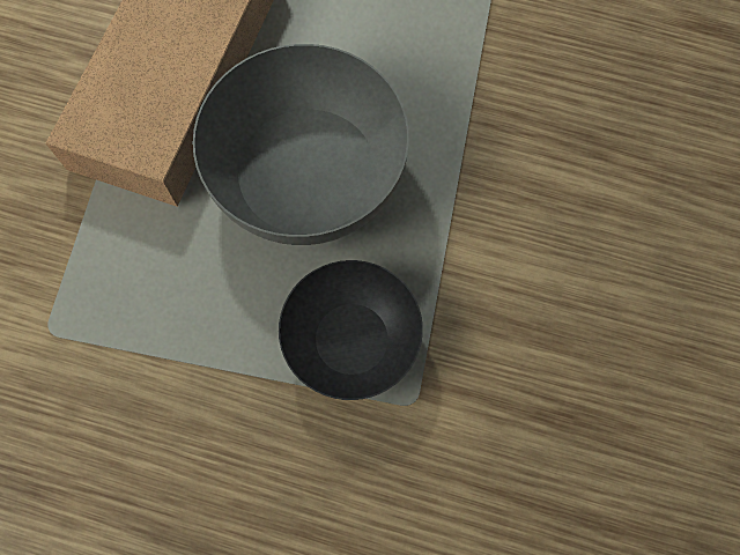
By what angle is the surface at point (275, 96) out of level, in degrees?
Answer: approx. 55 degrees
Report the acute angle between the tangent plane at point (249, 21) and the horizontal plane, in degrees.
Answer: approx. 90 degrees
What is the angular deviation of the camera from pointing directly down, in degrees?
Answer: approx. 19 degrees
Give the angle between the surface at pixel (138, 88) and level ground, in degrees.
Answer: approx. 0 degrees
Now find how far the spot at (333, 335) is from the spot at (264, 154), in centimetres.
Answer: approx. 16 cm
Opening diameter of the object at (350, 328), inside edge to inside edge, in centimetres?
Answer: approx. 10 cm
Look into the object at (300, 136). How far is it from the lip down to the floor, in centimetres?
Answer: approx. 5 cm
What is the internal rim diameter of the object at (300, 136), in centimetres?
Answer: approx. 15 cm
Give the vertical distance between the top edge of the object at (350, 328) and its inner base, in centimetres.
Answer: approx. 3 cm
